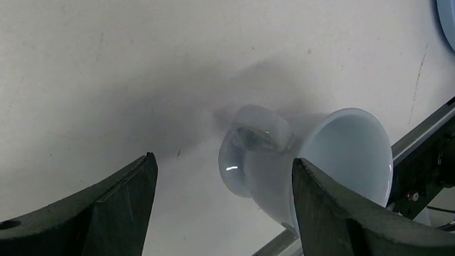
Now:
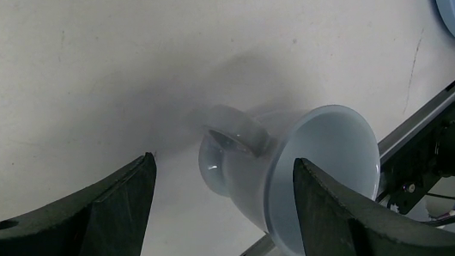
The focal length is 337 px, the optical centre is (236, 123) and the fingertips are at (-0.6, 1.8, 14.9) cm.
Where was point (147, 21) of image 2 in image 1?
[177, 28]
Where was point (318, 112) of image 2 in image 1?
[339, 114]
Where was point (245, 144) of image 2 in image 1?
[273, 141]
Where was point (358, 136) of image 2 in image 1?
[374, 139]
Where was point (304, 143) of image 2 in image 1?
[320, 146]
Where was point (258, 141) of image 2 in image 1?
[285, 139]
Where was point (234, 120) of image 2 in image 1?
[264, 118]
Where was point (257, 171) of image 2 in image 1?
[282, 168]
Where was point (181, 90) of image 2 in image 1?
[205, 93]
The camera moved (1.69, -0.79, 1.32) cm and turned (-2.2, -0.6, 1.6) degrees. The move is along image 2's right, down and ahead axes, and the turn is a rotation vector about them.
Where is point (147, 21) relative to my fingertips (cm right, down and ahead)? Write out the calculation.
In image 1: (177, 28)
Lens distortion: small
With the camera's turn undone = (177, 28) rotated by (2.2, 0.6, -1.6) degrees = (177, 16)
Parallax in x = 177 − 147 = 30 px
Pixels from centre = 177 − 236 = -59 px
Depth = (focal length × move right − pixels from centre × move ahead) / parallax = (337 × 1.69 − (-59) × 1.32) / 30 = (569.53 − (-77.88)) / 30 = 647.41 / 30 = 21.6 cm
Right of the camera = (x − centre x) × depth / focal length = (147 − 236) × 21.6 / 337 = -5.7 cm
Down from the camera = (y − centre y) × depth / focal length = (21 − 123) × 21.6 / 337 = -6.5 cm
From the fingertips = (right, down, depth) − fingertips = (-5.7, -6.5, 21.6) − (-0.6, 1.8, 14.9) = (-5.1, -8.3, 6.7) cm
Between the fingers? no
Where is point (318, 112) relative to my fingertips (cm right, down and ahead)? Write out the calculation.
In image 1: (339, 114)
Lens distortion: small
With the camera's turn undone = (339, 114) rotated by (2.2, 0.6, -1.6) degrees = (343, 98)
Parallax in x = 343 − 318 = 25 px
Pixels from centre = 343 − 236 = 107 px
Depth = (focal length × move right − pixels from centre × move ahead) / parallax = (337 × 1.69 − 107 × 1.32) / 25 = (569.53 − 141.24) / 25 = 428.29 / 25 = 17.1 cm
Right of the camera = (x − centre x) × depth / focal length = (318 − 236) × 17.1 / 337 = 4.2 cm
Down from the camera = (y − centre y) × depth / focal length = (112 − 123) × 17.1 / 337 = -0.6 cm
From the fingertips = (right, down, depth) − fingertips = (4.2, -0.6, 17.1) − (-0.6, 1.8, 14.9) = (4.8, -2.4, 2.2) cm
Between the fingers? no
